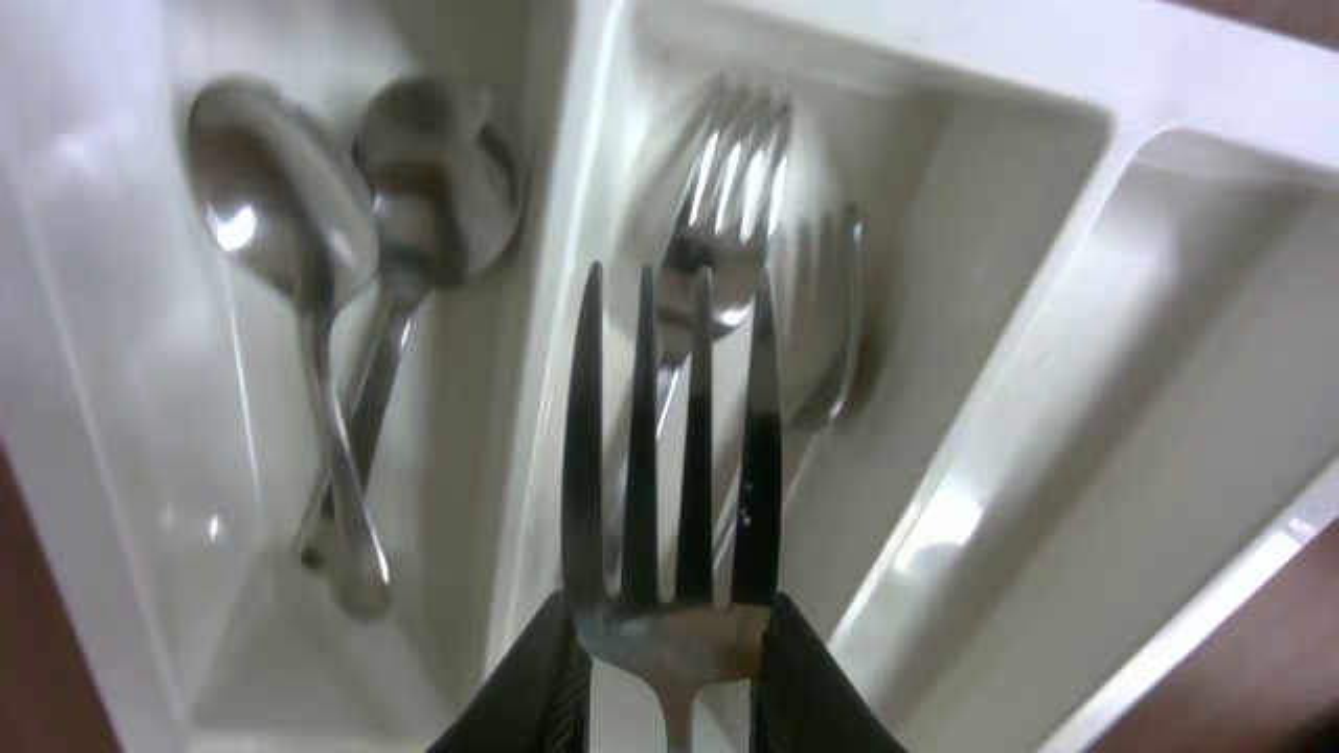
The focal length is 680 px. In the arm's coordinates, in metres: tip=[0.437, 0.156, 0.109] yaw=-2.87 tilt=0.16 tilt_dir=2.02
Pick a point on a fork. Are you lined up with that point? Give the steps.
Fork: at (685, 641)
Going straight down, the gripper lands at: (662, 623)
Gap right in the image ≈ 0.003 m
Gap up in the image ≈ 0.001 m
Image right, in the arm's axes = (cos(yaw), sin(yaw)) = (cos(-2.87), sin(-2.87)) = (-0.963, -0.268)
Image up, in the arm's axes = (-sin(yaw), cos(yaw)) = (0.268, -0.963)
Move = gap right * image right + gap up * image up = 0.003 * (-0.963, -0.268) + 0.001 * (0.268, -0.963) = (-0.003, -0.002) m
Target = tip + move = (0.437, 0.156) + (-0.003, -0.002) = (0.434, 0.154) m
Distance to move = sqrt((-0.003)^2 + (-0.002)^2) = 0.004 m
Lined up (within 0.02 m)? 0.004 < 0.02, so yes
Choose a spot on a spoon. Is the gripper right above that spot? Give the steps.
Spoon: at (281, 195)
Going straight down, the gripper lands at: (662, 623)
Gap right in the image ≈ -0.086 m
Gap up in the image ≈ 0.030 m
Image right, in the arm's axes = (cos(yaw), sin(yaw)) = (cos(-2.87), sin(-2.87)) = (-0.963, -0.268)
Image up, in the arm's axes = (-sin(yaw), cos(yaw)) = (0.268, -0.963)
Move = gap right * image right + gap up * image up = -0.086 * (-0.963, -0.268) + 0.030 * (0.268, -0.963) = (0.091, -0.006) m
Target = tip + move = (0.437, 0.156) + (0.091, -0.006) = (0.528, 0.150) m
Distance to move = sqrt(0.091^2 + (-0.006)^2) = 0.091 m
Lined up (within 0.02 m)? 0.091 >= 0.02, so no
